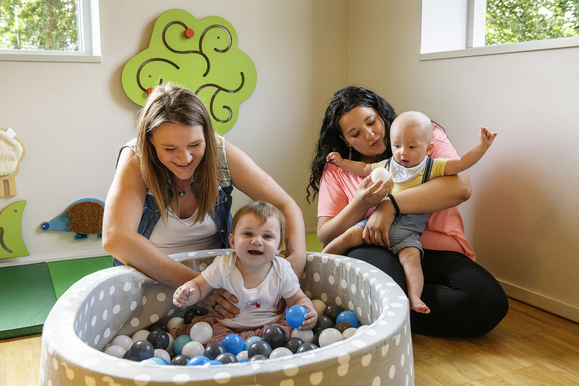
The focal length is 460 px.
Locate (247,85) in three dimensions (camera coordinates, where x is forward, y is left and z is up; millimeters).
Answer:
(3080, 282, 720)

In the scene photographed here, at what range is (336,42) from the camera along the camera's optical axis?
332 centimetres

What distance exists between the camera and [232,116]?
121 inches

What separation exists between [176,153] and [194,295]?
0.44m

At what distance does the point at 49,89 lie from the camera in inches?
106

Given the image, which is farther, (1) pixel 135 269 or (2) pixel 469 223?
(2) pixel 469 223

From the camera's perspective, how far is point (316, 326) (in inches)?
58.7

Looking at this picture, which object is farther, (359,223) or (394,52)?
(394,52)

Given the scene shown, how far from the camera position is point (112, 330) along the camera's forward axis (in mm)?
1434

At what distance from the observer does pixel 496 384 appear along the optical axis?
142 cm

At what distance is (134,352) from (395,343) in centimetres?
73

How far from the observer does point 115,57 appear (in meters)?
2.79

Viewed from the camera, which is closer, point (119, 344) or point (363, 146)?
point (119, 344)

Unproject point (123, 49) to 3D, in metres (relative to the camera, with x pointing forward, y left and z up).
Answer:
(2.80, 1.01, 0.88)

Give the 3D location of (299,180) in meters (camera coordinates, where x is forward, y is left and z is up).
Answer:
(3.40, -0.07, 0.09)

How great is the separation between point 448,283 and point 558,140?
2.52 ft

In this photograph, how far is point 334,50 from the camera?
3328 mm

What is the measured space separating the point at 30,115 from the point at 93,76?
16.5 inches

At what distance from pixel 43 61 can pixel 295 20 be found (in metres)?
1.62

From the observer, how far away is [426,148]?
178cm

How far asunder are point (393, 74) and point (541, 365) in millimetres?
1854

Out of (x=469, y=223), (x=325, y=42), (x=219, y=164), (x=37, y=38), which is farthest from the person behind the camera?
(x=325, y=42)

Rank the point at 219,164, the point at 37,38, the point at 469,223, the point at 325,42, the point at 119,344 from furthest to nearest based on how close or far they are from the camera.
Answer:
the point at 325,42 > the point at 37,38 > the point at 469,223 > the point at 219,164 > the point at 119,344
